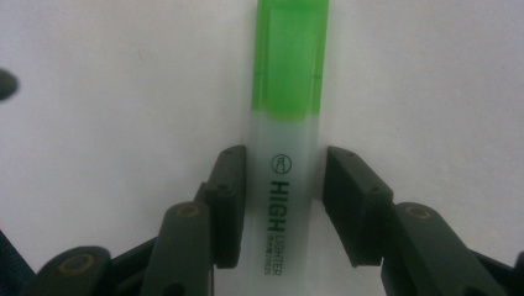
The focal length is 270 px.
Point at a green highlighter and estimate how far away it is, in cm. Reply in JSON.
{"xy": [292, 20], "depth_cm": 7.9}
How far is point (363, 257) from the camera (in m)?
0.073
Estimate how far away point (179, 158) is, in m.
0.110
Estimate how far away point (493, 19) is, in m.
0.096
